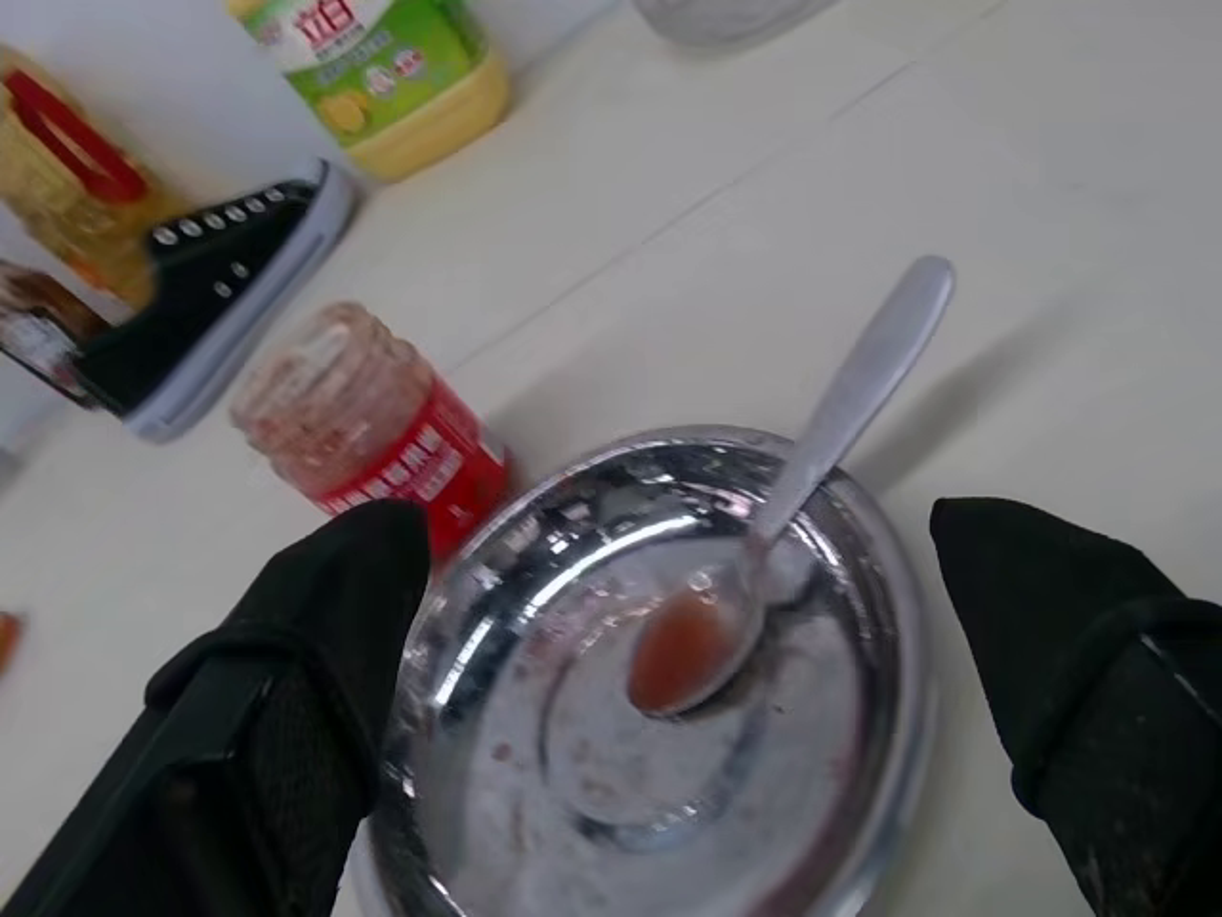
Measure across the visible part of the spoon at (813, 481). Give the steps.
True size ≈ 13.0 cm
Edges: (642, 711), (948, 301)
Apparent size = √((948 − 642)² + (711 − 301)²) = 512 px
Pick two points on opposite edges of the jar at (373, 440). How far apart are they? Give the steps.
True size ≈ 5.4 cm
Edges: (313, 500), (438, 376)
Apparent size = √((438 − 313)² + (500 − 376)²) = 176 px
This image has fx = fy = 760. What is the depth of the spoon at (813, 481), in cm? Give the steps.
Depth = focal length × true size / apparent size = 760 × 13.0 / 512 = 19.3 cm
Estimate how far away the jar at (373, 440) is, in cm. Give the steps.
Depth = focal length × true size / apparent size = 760 × 5.4 / 176 = 23.3 cm
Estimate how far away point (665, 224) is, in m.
0.34
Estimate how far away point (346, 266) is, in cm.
53.6
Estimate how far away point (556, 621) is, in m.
0.21
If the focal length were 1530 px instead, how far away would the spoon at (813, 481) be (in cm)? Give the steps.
Depth = focal length × true size / apparent size = 1530 × 13.0 / 512 = 38.8 cm
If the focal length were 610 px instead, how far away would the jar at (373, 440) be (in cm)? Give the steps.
Depth = focal length × true size / apparent size = 610 × 5.4 / 176 = 18.7 cm
